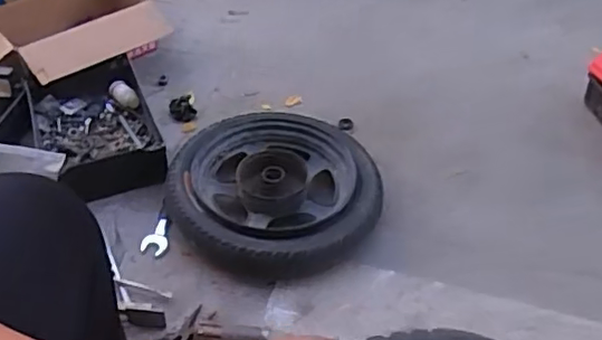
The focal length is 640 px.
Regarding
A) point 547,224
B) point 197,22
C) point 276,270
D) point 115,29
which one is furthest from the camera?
point 197,22

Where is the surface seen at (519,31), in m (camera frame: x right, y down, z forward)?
(0.515, -0.331, 1.561)

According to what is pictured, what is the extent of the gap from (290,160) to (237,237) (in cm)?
20.9

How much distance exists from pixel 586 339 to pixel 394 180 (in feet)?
1.259

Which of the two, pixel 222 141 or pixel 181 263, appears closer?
pixel 181 263

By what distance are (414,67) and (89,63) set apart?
2.327 feet

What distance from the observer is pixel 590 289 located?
3.230 ft

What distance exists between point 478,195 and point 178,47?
0.769m

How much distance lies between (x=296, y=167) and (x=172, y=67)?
0.547m

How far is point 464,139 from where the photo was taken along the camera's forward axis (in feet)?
4.087

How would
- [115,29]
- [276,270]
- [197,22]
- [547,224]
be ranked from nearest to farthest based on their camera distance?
[276,270] → [547,224] → [115,29] → [197,22]

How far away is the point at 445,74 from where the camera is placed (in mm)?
1441

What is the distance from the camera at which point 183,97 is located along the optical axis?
1.269 metres

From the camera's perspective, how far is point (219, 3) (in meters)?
1.686

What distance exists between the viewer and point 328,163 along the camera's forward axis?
1.114 meters

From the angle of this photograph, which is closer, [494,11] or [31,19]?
[31,19]

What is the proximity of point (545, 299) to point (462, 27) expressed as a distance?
79.2 cm

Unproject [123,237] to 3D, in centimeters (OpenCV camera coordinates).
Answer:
(-28.9, 10.8, 102.2)

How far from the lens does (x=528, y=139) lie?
125.5 centimetres

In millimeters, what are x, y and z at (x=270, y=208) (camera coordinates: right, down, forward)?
(-51, 60, 1026)

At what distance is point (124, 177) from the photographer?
1110mm

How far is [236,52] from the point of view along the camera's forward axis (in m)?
1.507

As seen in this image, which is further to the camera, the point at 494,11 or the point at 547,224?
the point at 494,11
